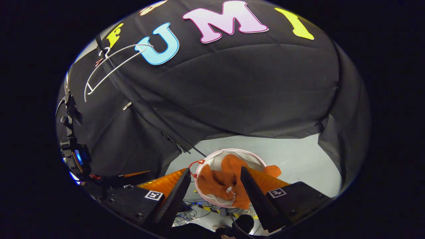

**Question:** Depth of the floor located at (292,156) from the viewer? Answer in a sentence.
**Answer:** The camera sees the floor located at (292,156) at a depth of 29.2 in.

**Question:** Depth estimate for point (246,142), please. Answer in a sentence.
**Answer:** Looking through the camera, point (246,142) is about 44.1 in away.

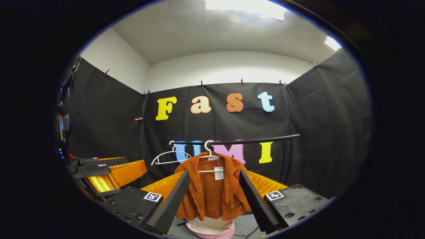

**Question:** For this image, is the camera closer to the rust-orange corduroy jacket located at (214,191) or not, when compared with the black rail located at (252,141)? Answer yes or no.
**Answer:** no

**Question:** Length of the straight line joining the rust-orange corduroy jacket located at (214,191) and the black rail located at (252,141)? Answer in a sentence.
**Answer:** In the real scene, the rust-orange corduroy jacket located at (214,191) and the black rail located at (252,141) are separated by 16.2 in, point to point.

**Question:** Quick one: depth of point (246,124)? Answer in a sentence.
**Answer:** Point (246,124) lies at roughly 42.1 in from the camera.

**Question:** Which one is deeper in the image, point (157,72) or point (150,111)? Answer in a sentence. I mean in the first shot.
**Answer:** As for point (150,111) and point (157,72), the farther away is point (150,111).

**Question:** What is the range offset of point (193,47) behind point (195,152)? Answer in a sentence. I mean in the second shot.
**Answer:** Subtracting the depth of point (195,152) from that of point (193,47) gives 24.5 in.

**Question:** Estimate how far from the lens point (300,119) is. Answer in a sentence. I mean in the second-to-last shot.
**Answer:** The range from the camera to point (300,119) is 24.7 in.

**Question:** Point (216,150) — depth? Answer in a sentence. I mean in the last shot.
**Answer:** The distance from the camera to point (216,150) is 40.3 in.

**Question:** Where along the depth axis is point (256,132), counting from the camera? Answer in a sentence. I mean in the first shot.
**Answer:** Seen from the camera, point (256,132) lies at a depth of 35.1 in.

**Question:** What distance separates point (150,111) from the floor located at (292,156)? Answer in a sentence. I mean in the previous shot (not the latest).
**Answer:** Point (150,111) and the floor located at (292,156) are 56.4 in apart.

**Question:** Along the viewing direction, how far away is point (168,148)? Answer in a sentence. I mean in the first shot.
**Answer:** Point (168,148) appears at a camera distance of 52.0 in.

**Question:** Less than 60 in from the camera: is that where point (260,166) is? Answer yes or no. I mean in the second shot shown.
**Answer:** yes

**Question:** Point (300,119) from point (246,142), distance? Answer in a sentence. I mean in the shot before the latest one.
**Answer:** The real-world distance between point (300,119) and point (246,142) is approximately 25.8 in.

